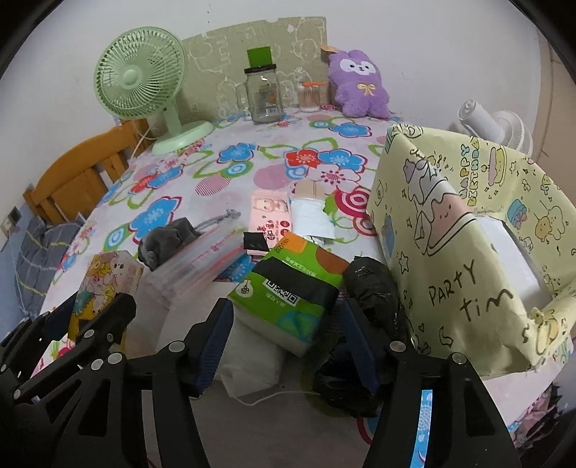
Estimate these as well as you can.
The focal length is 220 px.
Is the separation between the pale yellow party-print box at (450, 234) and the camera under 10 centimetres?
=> Yes.
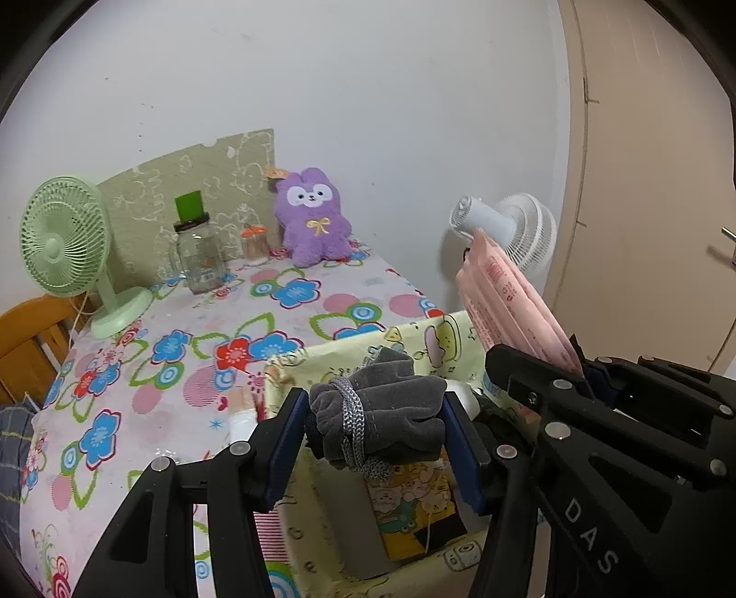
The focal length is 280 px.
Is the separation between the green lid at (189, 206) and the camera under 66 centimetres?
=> Yes.
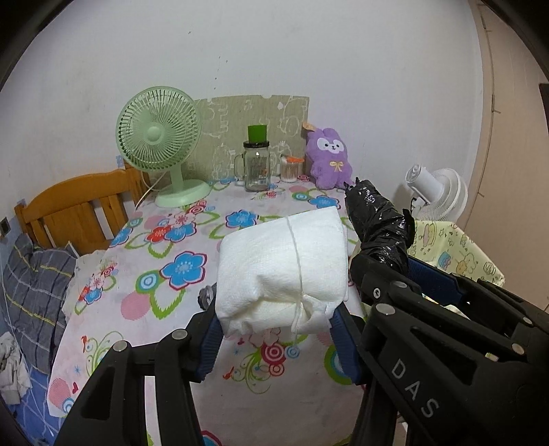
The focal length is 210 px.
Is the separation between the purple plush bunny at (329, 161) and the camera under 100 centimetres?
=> Yes.
